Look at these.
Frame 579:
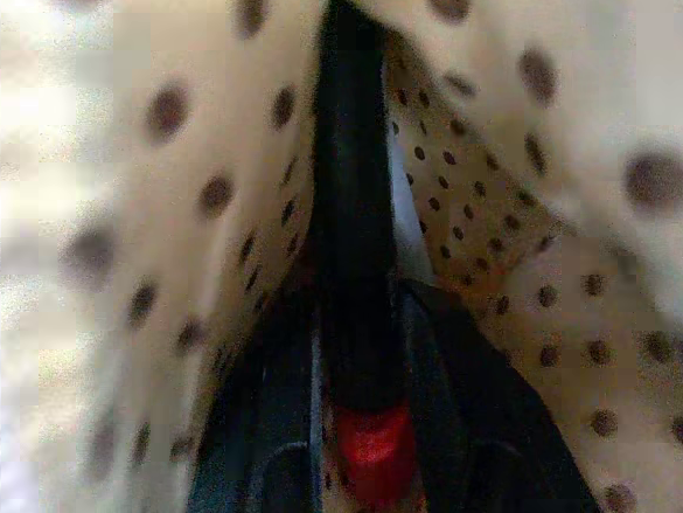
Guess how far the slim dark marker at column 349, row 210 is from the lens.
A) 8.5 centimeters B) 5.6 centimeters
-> A
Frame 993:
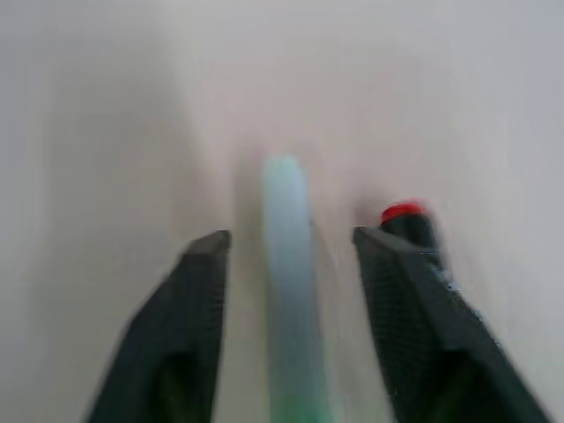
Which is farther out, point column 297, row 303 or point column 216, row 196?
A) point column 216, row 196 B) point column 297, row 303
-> A
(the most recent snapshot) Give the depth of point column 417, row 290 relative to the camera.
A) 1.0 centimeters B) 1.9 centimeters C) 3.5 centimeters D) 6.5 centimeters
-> D
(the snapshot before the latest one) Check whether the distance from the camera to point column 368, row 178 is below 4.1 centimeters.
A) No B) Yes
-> A
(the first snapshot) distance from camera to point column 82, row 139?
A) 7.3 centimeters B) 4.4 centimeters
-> B
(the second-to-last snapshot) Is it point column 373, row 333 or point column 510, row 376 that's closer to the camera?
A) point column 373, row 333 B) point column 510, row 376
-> B
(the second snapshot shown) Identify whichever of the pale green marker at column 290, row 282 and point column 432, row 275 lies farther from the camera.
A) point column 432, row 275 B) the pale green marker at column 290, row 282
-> B
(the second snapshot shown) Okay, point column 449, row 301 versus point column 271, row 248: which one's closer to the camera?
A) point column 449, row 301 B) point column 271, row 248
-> A
